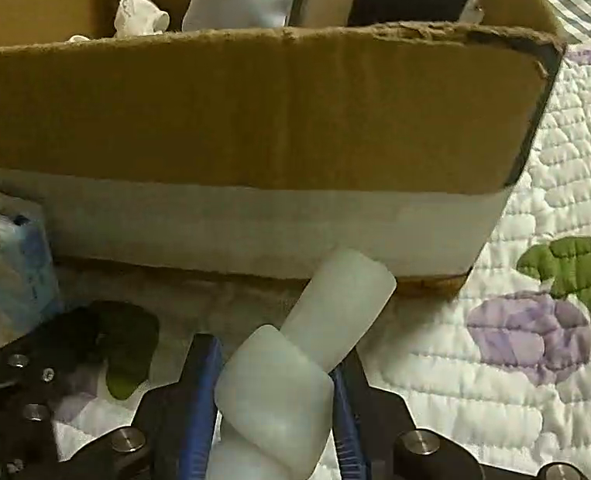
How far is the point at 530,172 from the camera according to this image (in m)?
0.198

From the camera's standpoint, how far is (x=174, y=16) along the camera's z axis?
26.7 cm

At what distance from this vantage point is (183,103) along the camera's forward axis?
108 millimetres

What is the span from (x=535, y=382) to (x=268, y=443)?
0.302ft

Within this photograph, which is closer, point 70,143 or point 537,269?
point 70,143

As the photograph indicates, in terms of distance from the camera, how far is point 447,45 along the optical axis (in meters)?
0.089

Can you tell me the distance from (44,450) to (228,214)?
87 millimetres

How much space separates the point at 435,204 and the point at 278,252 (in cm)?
5.2

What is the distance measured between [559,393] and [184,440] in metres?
0.116

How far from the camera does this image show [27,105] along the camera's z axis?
0.111 metres

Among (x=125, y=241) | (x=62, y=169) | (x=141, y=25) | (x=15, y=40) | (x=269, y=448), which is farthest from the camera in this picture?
(x=141, y=25)

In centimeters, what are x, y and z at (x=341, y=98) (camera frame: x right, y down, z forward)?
(1.1, -3.1, 10.3)

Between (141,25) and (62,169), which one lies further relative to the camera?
(141,25)

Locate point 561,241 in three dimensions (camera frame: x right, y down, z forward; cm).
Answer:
(10.4, 0.1, 16.5)

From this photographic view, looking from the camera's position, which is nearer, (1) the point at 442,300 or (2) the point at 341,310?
(2) the point at 341,310

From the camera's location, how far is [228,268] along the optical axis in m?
0.164

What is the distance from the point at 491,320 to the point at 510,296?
0.041ft

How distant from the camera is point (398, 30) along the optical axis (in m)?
0.089

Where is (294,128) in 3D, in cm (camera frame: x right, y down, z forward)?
(0.0, -2.6, 11.2)

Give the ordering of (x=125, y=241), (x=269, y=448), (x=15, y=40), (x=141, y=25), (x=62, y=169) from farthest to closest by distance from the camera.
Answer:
1. (x=141, y=25)
2. (x=15, y=40)
3. (x=125, y=241)
4. (x=62, y=169)
5. (x=269, y=448)

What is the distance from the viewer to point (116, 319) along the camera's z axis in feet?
0.605

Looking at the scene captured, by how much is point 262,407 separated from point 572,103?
0.214 metres

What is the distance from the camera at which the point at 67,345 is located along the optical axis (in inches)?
6.21
